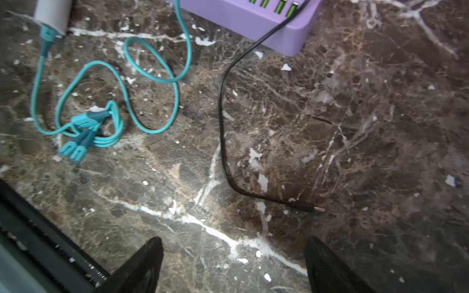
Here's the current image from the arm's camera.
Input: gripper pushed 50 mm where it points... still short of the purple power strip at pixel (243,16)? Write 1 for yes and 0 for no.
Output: 1
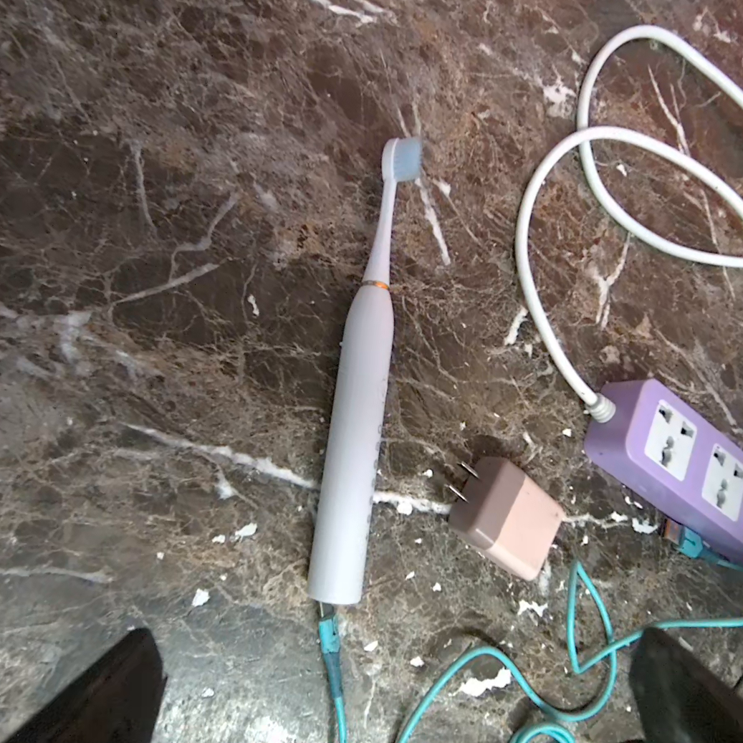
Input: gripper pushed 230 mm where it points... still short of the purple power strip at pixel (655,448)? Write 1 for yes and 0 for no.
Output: 0
